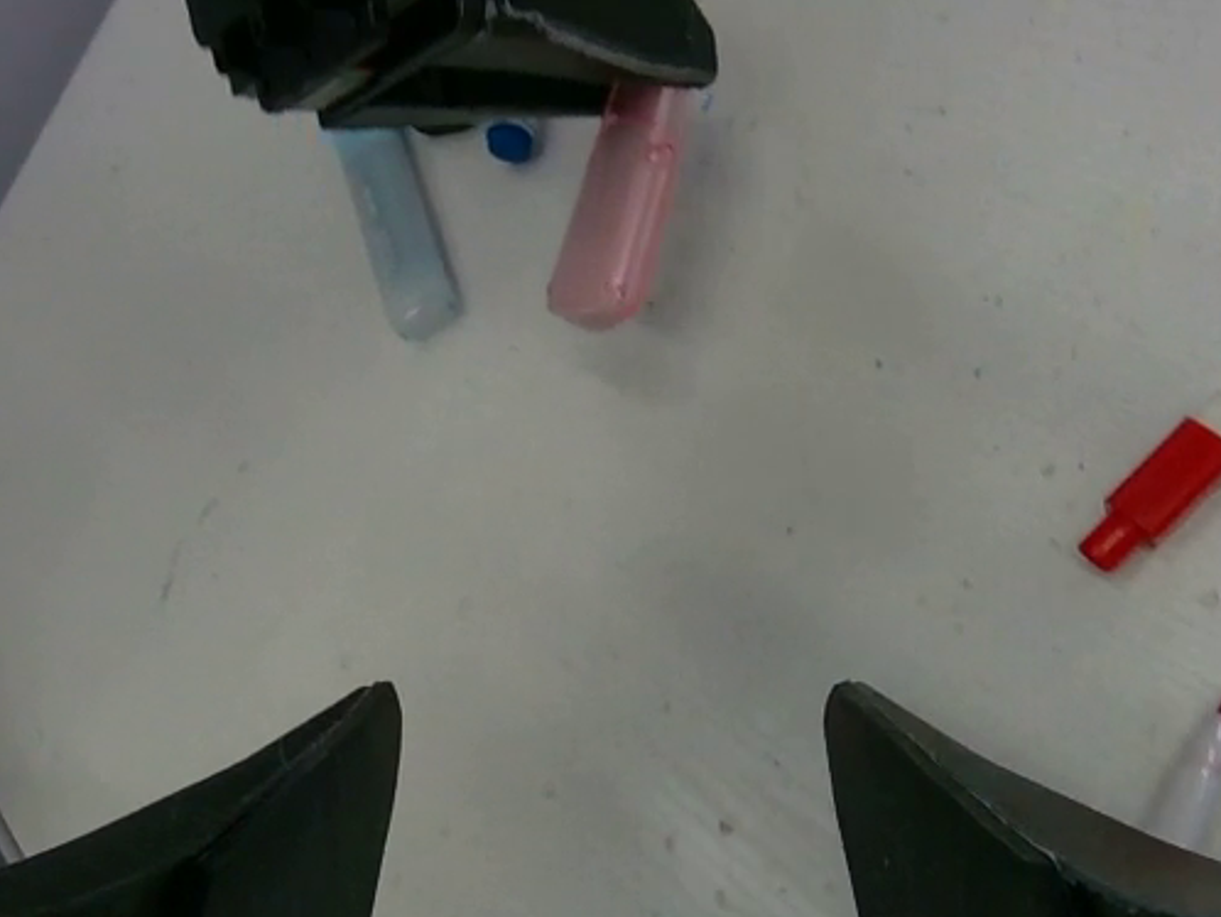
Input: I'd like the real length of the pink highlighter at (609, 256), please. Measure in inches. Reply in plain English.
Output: Measured along its longest side, the pink highlighter at (609, 256) is about 2.3 inches.
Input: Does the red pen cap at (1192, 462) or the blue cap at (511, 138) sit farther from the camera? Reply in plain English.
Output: Of the pair the red pen cap at (1192, 462) and the blue cap at (511, 138), the one farther out is the blue cap.
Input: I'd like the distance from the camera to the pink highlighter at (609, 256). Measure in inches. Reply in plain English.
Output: The pink highlighter at (609, 256) is at a depth of 8.9 inches.
